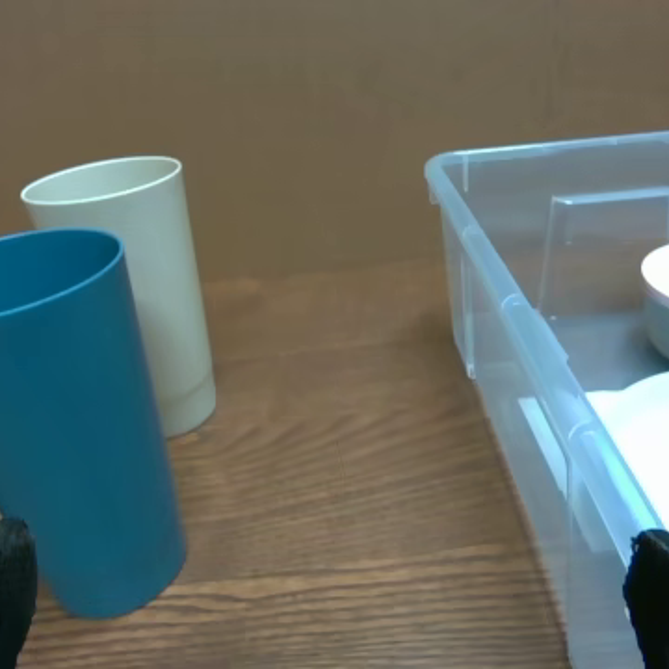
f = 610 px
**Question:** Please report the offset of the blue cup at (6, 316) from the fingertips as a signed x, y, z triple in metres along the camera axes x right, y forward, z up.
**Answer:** [-0.109, 0.104, 0.040]

